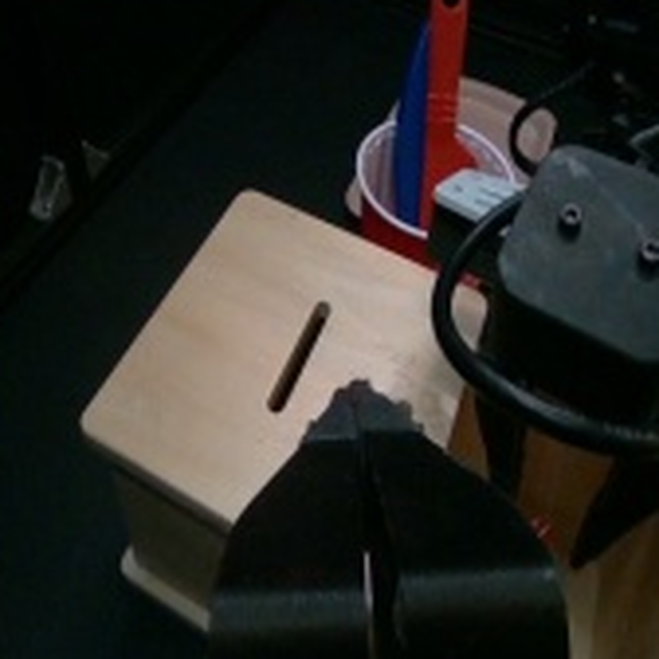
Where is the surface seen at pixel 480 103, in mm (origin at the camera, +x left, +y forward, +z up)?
(-149, 609, 168)

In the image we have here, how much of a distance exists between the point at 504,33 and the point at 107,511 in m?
0.583

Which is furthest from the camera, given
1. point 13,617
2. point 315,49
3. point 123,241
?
point 315,49

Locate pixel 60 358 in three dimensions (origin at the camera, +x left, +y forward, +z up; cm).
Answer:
(18.7, 42.5, -1.5)

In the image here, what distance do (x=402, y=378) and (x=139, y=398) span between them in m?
0.121

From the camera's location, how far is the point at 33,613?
0.330 m

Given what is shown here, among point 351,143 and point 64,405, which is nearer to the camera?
point 64,405

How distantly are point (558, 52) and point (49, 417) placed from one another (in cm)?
59.3

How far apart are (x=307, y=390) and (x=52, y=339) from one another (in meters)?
0.239

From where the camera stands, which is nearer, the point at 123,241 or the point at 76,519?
the point at 76,519

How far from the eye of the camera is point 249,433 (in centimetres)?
27.1

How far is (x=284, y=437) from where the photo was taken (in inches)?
10.67

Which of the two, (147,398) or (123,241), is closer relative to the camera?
(147,398)

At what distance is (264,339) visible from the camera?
0.299m

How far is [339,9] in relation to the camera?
2.381ft

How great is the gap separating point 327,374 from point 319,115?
0.359 metres

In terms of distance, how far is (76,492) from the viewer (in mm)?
371

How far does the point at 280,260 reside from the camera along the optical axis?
1.074ft

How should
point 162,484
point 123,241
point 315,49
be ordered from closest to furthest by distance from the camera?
point 162,484, point 123,241, point 315,49

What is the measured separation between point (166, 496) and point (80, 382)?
0.186m

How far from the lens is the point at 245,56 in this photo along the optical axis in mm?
654

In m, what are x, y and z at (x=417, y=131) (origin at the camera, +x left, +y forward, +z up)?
(-0.055, 0.384, 0.093)

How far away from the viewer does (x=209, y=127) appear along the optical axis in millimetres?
581
